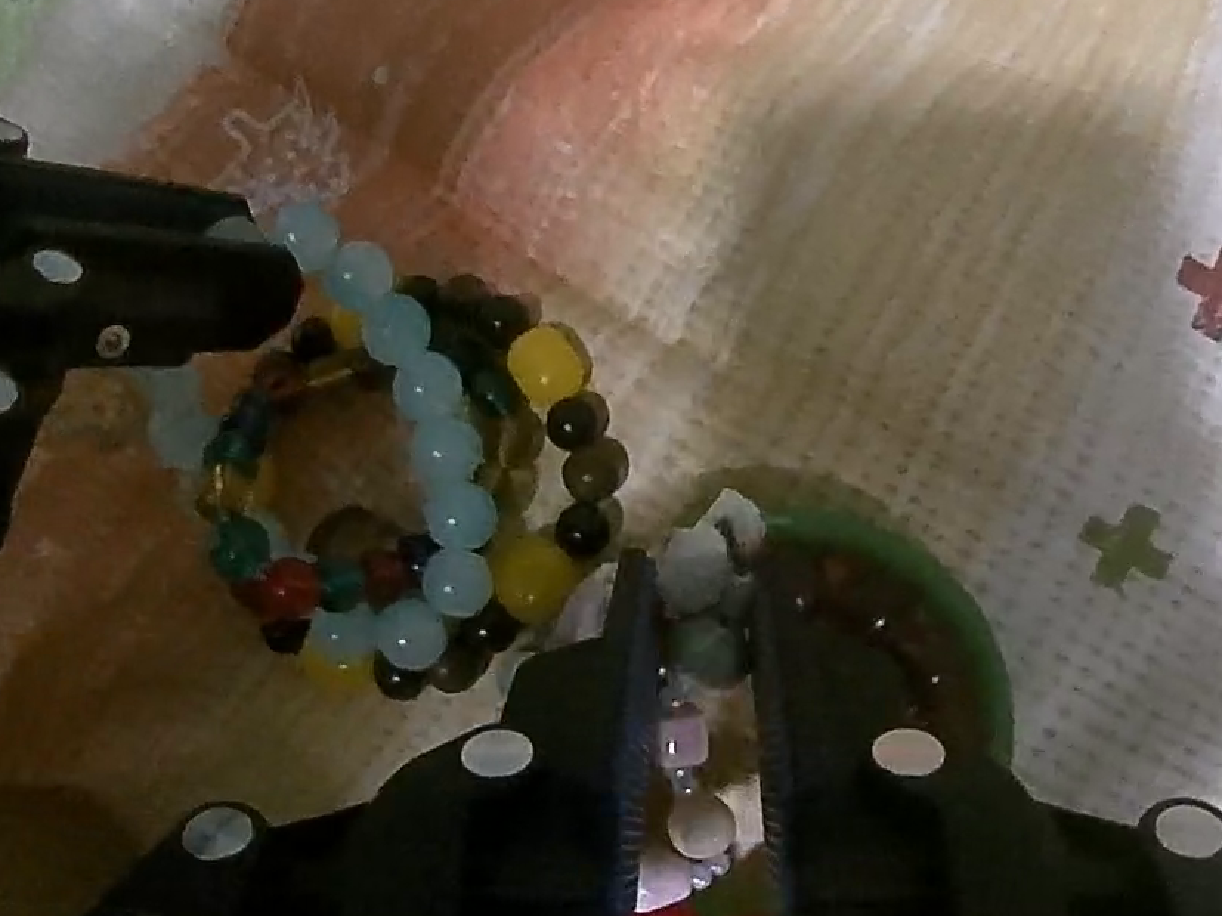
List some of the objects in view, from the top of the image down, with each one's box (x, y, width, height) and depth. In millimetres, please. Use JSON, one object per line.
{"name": "multicolored bead bracelet", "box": [197, 204, 432, 495], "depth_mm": 157}
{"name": "green bangle", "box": [762, 505, 250, 260], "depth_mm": 145}

